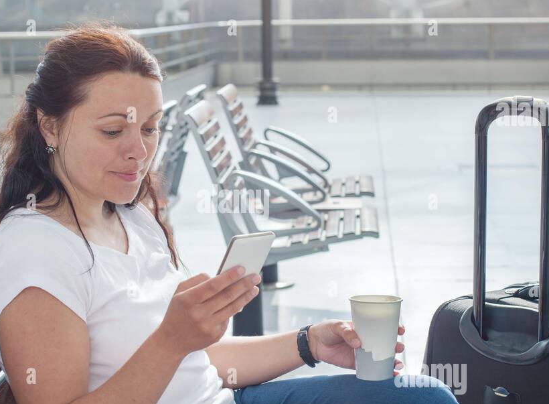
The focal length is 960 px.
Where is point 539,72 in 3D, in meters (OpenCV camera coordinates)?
(4.65, -2.28, 17.25)

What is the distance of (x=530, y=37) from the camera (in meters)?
18.7

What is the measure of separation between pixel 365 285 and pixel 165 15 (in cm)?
1906

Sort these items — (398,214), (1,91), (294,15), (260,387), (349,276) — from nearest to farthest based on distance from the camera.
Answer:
(260,387) < (349,276) < (398,214) < (1,91) < (294,15)

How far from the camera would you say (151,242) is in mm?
2038

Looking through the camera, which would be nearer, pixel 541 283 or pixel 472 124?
pixel 541 283

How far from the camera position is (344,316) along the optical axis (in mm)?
4312

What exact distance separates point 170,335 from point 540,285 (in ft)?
2.95

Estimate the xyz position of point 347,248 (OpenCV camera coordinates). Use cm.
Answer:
(44, 28, 579)

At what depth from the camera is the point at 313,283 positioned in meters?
5.01

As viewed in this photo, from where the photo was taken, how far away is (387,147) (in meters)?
9.85

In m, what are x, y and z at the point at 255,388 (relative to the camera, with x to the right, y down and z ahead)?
(-0.04, 0.40, 2.04)

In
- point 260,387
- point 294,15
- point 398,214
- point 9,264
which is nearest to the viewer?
point 9,264

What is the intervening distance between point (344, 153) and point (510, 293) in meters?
7.07

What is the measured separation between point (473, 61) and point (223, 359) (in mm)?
16315

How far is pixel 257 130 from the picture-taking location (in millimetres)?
10752

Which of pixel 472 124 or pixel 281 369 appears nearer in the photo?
pixel 281 369

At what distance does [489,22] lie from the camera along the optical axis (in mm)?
17309

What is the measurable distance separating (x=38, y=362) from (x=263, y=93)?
1251 cm

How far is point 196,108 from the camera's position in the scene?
15.0 feet

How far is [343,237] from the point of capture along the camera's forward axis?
411cm

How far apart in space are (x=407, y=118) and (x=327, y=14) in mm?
12841
